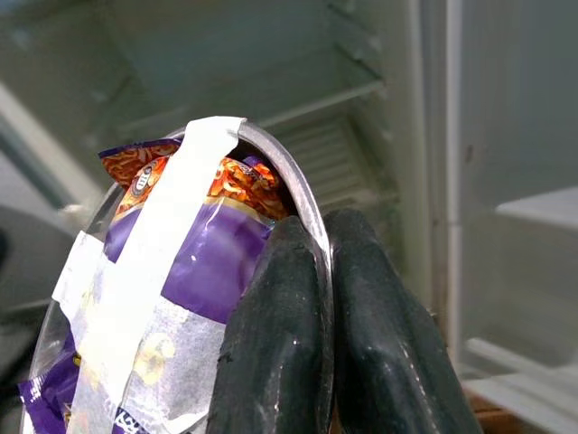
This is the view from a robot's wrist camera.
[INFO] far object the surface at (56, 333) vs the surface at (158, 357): surface at (56, 333)
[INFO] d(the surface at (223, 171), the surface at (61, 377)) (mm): 110
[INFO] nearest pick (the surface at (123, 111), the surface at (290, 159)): surface at (290, 159)
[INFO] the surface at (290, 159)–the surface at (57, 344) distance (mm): 145
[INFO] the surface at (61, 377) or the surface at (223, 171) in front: surface at (223, 171)
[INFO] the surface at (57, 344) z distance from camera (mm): 170
